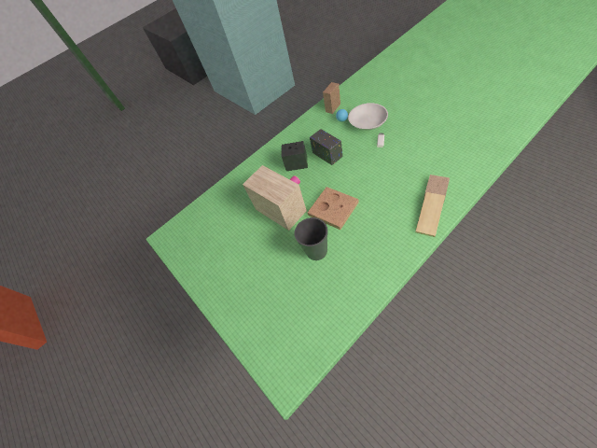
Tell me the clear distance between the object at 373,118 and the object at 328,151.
88 mm
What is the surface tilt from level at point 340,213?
1°
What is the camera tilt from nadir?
35°
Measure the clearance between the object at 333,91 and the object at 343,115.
27 mm
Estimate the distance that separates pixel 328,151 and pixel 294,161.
95 mm
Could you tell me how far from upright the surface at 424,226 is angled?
82°
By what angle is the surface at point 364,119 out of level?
2°
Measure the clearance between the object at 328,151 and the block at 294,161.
18 mm
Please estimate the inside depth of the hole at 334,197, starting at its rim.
7 mm
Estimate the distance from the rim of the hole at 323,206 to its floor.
11 mm
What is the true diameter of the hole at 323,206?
27 mm
